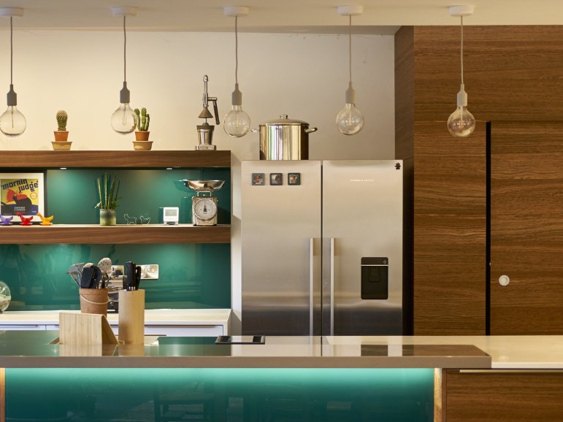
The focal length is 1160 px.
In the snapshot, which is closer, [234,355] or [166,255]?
[234,355]

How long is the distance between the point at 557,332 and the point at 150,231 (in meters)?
2.61

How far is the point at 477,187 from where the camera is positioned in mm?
7014

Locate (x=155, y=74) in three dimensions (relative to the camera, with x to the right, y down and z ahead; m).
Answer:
(-0.85, -0.92, 7.83)

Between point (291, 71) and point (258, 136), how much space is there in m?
0.52

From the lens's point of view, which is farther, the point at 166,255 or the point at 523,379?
the point at 166,255

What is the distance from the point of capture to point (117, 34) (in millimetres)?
7811

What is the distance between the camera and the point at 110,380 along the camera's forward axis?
504 cm

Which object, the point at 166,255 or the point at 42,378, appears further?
the point at 166,255

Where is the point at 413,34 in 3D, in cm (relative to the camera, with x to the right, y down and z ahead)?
(78, -104, 700)

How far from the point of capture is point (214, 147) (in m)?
7.78

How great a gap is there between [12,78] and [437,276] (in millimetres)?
3086

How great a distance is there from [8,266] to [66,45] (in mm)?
1549

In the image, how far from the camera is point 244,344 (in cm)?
517

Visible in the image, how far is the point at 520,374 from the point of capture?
5.03 m

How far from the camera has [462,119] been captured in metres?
5.83

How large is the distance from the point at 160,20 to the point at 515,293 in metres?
2.65

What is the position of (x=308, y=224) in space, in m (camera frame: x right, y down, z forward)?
(0.16, 0.08, 6.95)

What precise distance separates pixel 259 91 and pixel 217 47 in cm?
42

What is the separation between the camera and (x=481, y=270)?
23.0ft

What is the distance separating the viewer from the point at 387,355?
486cm
